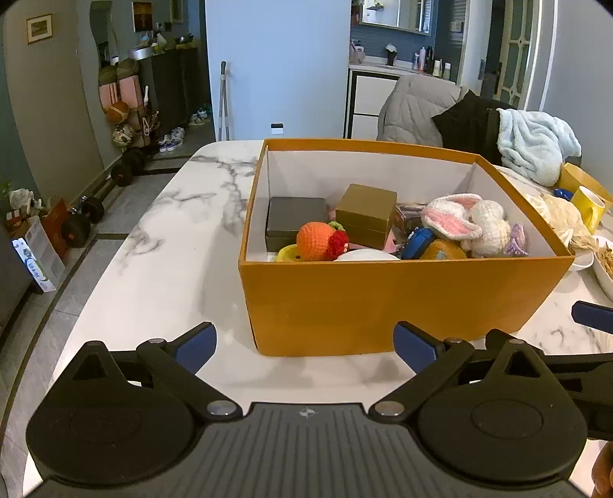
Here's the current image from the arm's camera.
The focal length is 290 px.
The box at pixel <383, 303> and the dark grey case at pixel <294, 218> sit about 7.0 inches from each other.
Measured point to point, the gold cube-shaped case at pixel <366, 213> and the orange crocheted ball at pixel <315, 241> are 2.5 inches apart.
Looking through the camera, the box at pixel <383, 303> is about 7.5 inches away.
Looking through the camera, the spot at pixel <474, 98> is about 28.9 inches away.
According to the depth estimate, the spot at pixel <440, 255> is 10.4 inches from the camera.
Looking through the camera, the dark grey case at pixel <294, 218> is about 13.2 inches away.
